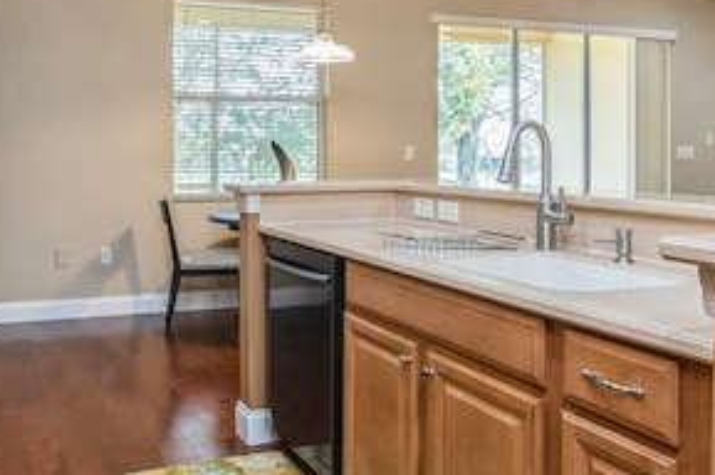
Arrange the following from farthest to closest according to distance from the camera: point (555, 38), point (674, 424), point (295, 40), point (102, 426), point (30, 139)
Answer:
point (555, 38) > point (295, 40) > point (30, 139) > point (102, 426) > point (674, 424)

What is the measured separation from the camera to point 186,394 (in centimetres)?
351

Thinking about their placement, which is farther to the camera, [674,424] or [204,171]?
[204,171]

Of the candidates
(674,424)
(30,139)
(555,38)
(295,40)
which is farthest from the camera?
(555,38)

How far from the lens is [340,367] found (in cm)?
242

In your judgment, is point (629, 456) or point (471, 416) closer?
point (629, 456)

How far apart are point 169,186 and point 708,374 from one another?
4.28 meters

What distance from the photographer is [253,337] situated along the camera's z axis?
2.95 meters

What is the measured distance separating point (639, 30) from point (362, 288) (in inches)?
235

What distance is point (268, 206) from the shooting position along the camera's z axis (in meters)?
2.86

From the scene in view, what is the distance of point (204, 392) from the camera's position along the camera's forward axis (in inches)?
140

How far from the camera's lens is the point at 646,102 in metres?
7.44

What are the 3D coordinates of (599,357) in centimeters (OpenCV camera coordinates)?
(43, 22, 151)

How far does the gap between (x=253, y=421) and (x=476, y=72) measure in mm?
4369

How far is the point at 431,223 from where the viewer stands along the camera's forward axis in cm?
291

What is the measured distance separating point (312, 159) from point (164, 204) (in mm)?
1378

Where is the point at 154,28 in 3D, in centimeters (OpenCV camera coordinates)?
(-144, -148, 495)

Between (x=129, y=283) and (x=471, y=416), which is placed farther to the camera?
(x=129, y=283)

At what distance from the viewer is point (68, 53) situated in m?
4.65

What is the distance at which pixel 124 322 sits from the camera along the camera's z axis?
4792 mm

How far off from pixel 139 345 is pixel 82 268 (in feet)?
3.03

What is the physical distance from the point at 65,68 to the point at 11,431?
2685 millimetres

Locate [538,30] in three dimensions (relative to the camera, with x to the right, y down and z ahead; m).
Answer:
(1.54, -1.84, 6.75)
